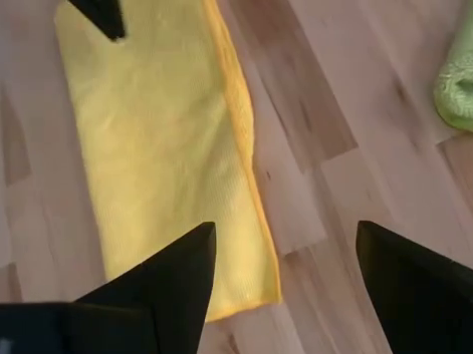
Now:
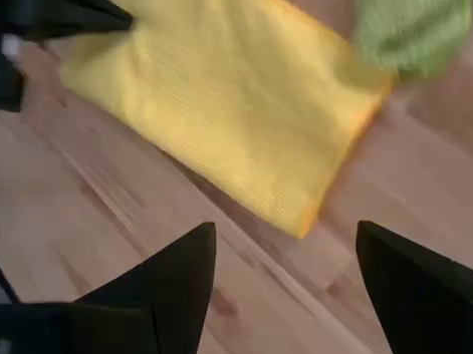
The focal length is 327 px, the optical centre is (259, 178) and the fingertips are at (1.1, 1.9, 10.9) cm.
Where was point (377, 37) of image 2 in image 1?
[467, 70]
